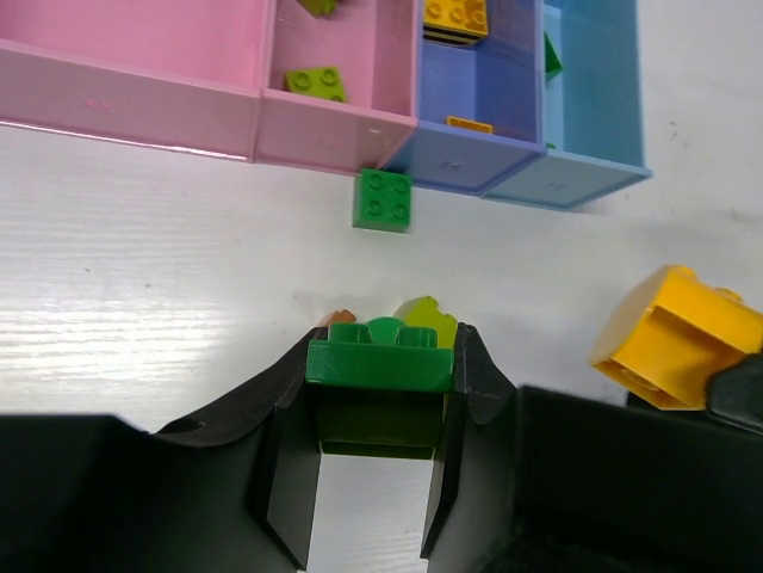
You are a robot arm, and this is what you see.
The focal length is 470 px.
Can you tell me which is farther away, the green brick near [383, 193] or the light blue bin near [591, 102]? light blue bin
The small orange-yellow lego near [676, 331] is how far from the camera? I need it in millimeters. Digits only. 141
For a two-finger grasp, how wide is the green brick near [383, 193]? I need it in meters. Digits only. 0.034
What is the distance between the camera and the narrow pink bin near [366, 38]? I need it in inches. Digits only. 12.1
